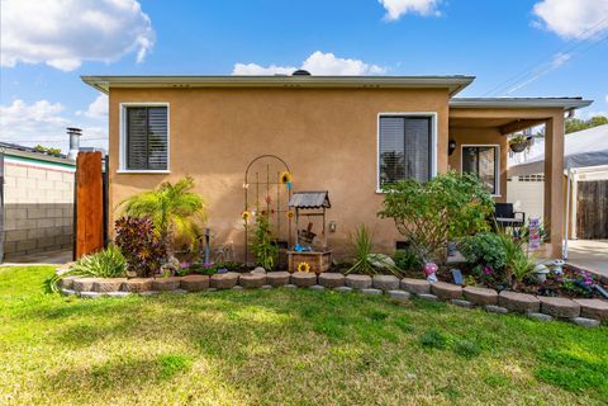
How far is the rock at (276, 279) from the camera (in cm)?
519.1
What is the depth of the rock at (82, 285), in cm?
482.0
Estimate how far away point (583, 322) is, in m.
3.87
